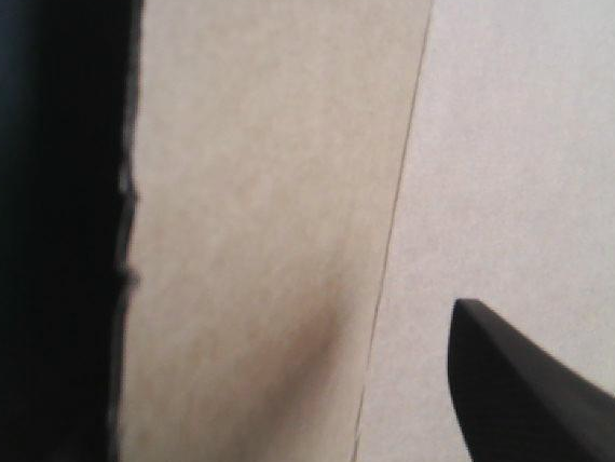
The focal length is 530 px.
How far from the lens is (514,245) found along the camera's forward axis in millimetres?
195

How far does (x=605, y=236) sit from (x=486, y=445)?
0.530 feet

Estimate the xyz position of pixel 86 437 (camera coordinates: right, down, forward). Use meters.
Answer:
(-0.029, 0.027, 0.073)

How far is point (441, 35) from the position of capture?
5.72 inches

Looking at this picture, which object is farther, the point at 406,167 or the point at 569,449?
the point at 406,167

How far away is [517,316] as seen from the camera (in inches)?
8.30

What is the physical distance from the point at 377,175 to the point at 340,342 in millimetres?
50

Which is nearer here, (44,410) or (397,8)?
(44,410)

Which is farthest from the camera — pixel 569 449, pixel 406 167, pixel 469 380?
pixel 406 167

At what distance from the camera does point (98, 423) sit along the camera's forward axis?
7.7cm

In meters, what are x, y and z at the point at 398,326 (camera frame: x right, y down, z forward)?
(0.030, 0.031, 0.175)

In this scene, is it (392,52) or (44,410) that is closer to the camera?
(44,410)

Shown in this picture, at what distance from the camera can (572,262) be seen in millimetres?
220

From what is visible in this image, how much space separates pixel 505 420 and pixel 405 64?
0.089 metres

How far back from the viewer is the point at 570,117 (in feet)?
0.616

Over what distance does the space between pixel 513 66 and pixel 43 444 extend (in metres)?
0.156

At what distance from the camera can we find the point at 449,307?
186 mm

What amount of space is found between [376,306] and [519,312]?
7.7 cm

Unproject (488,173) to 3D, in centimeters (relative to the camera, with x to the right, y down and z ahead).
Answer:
(5.9, -1.9, 17.4)

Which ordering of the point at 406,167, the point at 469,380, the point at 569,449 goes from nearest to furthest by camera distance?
the point at 569,449, the point at 469,380, the point at 406,167

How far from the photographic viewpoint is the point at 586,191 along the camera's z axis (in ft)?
0.684

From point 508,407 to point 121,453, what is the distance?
6.2cm

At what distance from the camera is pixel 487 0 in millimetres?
150
